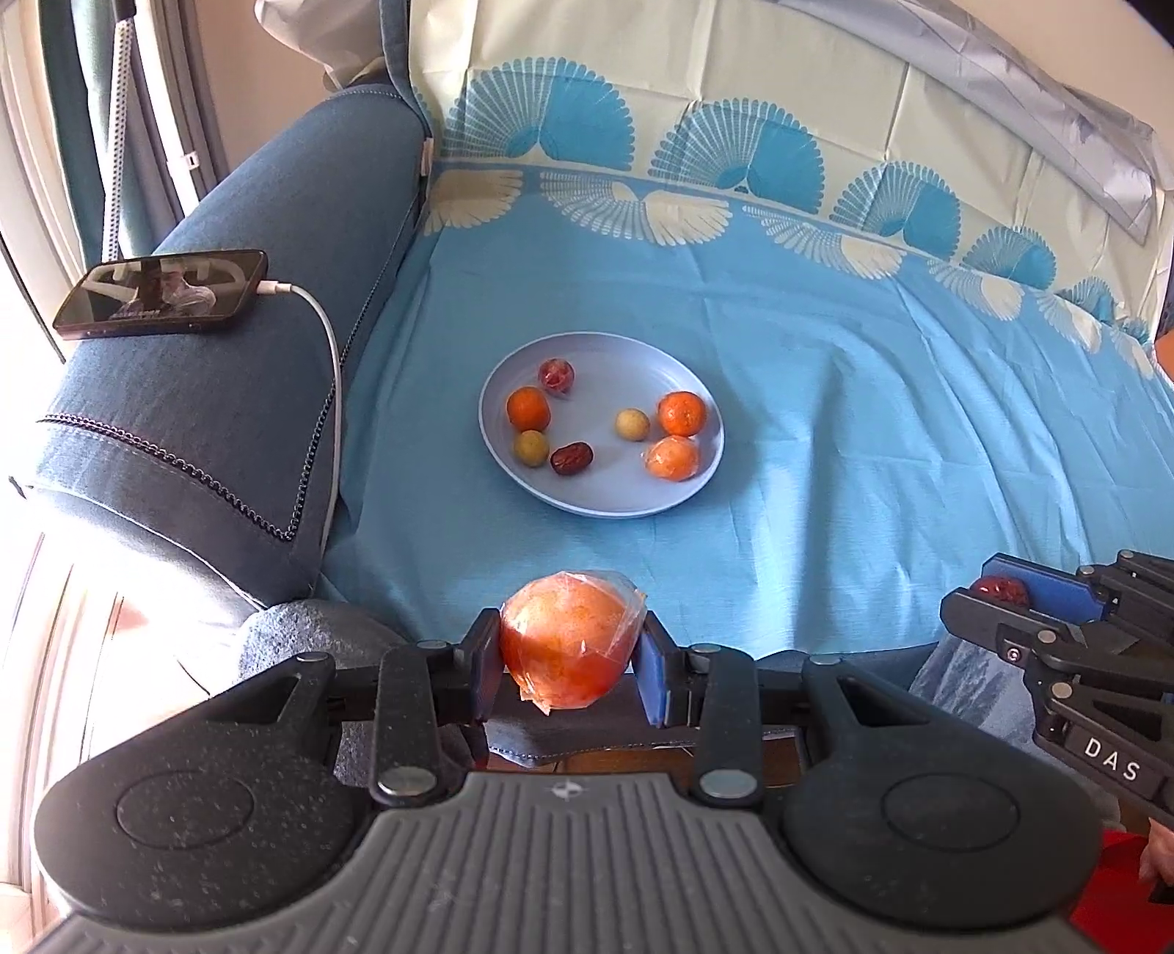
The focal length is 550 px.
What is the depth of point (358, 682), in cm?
9.1
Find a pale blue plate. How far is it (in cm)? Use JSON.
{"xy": [624, 500], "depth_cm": 39.8}
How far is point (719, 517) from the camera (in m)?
0.406
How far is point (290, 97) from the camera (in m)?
0.687
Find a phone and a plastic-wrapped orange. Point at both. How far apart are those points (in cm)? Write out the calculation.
Phone: at (162, 294), depth ≈ 26.2 cm
Plastic-wrapped orange: at (569, 643), depth ≈ 12.3 cm
Gap in the image plane ≈ 30.8 cm
Depth gap = 26.2 − 12.3 = 13.9 cm
Straight-line distance = √(gap in the image plane² + depth gap²) = √(30.8² + 13.9²) = 33.8 cm
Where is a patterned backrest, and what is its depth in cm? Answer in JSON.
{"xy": [734, 147], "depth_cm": 63.0}
